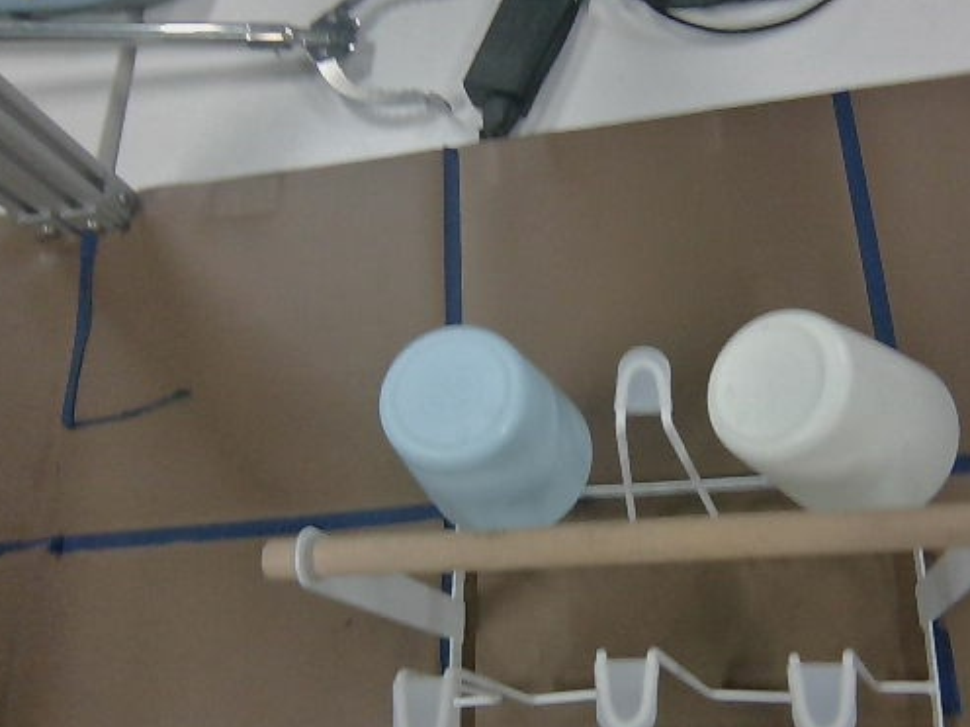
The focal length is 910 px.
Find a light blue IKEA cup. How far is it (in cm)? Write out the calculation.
Position in the image: (484, 430)
Opposite edges: (424, 492), (542, 374)
Size in the image = √((542 − 424)² + (492 − 374)²) = 167 px
Real size ≈ 6.2 cm
Distance = focal length × real size / size in the image = 910 × 6.2 / 167 = 33.8 cm
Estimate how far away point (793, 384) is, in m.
0.315
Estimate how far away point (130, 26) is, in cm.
71.1
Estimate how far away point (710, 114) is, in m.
0.540
